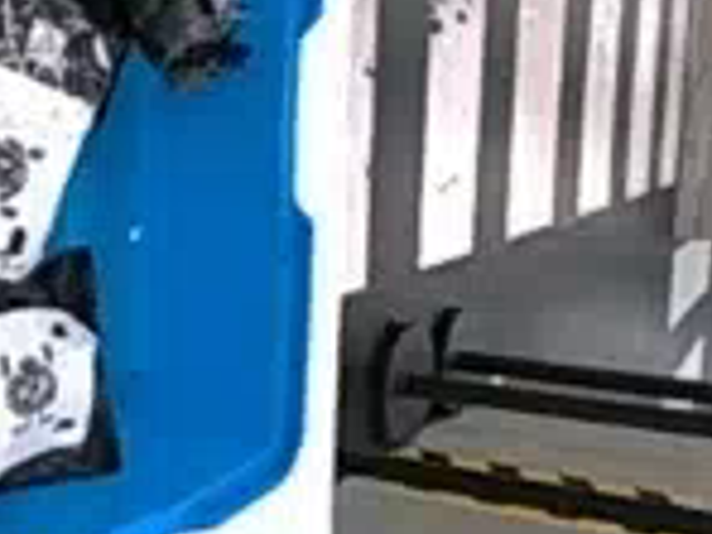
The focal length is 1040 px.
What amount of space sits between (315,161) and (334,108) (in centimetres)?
4.0

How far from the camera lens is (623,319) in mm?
5312

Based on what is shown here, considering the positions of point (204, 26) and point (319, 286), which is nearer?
point (204, 26)

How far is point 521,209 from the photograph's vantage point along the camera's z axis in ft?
11.741

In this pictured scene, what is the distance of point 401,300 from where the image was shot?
2.709 m

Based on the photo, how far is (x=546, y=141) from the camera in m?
3.732

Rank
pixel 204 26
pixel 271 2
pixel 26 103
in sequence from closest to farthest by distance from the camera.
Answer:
pixel 26 103, pixel 204 26, pixel 271 2

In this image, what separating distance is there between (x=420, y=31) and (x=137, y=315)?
2249mm

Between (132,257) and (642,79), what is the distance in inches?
196.95

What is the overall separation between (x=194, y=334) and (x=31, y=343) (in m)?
0.108

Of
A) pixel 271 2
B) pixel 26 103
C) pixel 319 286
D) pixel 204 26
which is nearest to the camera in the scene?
pixel 26 103

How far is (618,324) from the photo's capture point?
5242mm

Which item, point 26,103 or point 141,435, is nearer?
point 26,103

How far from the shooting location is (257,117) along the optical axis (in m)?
0.449

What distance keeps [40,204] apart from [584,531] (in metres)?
2.335

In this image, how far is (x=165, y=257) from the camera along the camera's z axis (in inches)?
18.39

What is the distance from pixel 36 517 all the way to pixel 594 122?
4.168 m

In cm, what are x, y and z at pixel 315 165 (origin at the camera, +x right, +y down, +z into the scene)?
(-2.3, -6.0, 61.3)

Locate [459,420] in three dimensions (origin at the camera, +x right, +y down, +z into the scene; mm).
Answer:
(295, 434, 2936)

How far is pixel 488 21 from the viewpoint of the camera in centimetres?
304.3

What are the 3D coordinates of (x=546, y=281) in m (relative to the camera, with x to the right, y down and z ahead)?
(0.727, 0.054, 3.939)

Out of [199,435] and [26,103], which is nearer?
[26,103]

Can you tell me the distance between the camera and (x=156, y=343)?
0.474 meters
